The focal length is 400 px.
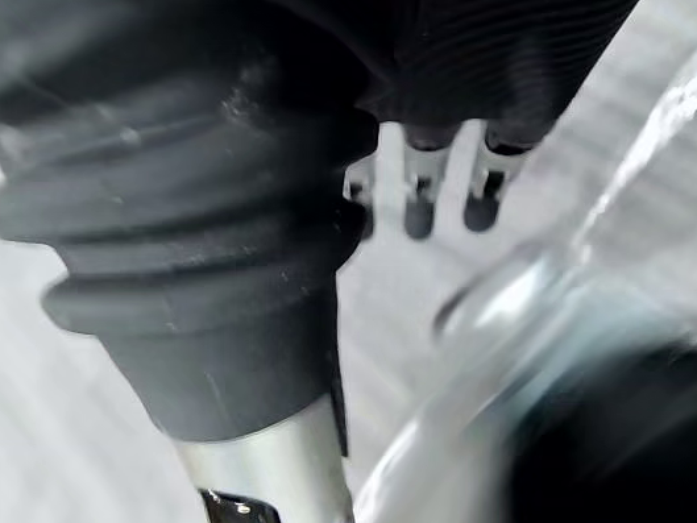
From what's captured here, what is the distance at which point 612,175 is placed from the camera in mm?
559

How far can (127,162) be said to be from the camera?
0.056 metres

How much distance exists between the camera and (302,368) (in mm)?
77

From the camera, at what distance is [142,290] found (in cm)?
6.4

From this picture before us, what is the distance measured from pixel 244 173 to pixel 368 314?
2.007 ft

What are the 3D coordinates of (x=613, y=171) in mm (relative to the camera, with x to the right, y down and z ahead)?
(373, -126, 559)

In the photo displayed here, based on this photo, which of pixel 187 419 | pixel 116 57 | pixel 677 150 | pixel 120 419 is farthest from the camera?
pixel 120 419

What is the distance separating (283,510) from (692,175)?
67.2 centimetres

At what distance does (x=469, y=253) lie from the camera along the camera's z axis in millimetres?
620

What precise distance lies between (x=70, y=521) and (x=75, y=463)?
15.0 centimetres

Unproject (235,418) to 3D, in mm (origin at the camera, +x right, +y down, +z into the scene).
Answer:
(-21, 29, 74)

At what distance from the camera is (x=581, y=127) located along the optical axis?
573mm

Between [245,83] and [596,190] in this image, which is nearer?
[245,83]

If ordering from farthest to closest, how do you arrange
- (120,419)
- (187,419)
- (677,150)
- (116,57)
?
(120,419) → (677,150) → (187,419) → (116,57)

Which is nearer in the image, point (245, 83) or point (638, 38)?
point (245, 83)

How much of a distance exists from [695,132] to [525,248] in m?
0.260

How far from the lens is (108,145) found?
55 millimetres

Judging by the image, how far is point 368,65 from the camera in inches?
2.67

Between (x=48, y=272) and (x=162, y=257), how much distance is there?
106.5 centimetres

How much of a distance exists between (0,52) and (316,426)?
0.075m

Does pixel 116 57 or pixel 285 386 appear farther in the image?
pixel 285 386

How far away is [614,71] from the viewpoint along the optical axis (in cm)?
56.1

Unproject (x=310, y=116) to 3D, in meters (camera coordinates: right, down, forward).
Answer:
(-0.006, -0.022, 0.063)
